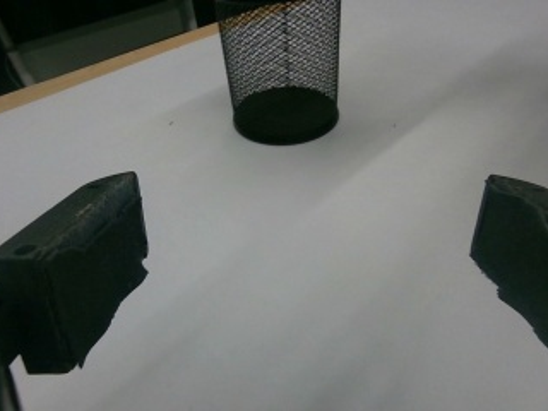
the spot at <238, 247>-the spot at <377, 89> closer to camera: the spot at <238, 247>
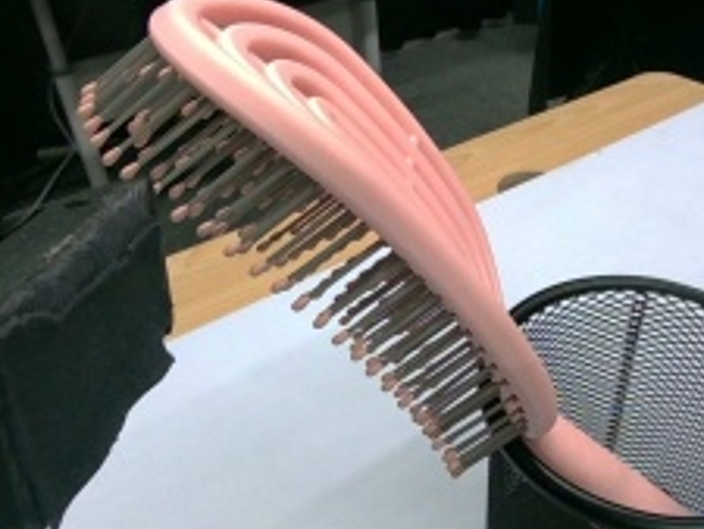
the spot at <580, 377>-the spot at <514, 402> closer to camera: the spot at <514, 402>
